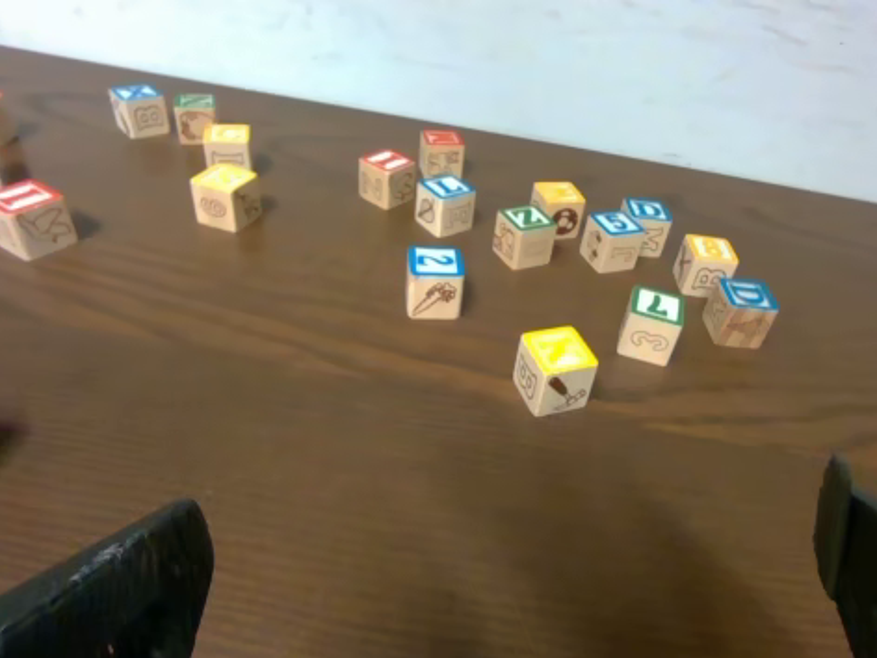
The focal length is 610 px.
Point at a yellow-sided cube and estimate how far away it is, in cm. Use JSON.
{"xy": [556, 363], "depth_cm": 29.1}
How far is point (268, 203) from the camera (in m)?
0.422
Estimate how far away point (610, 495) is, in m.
0.273
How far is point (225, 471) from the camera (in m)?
0.254
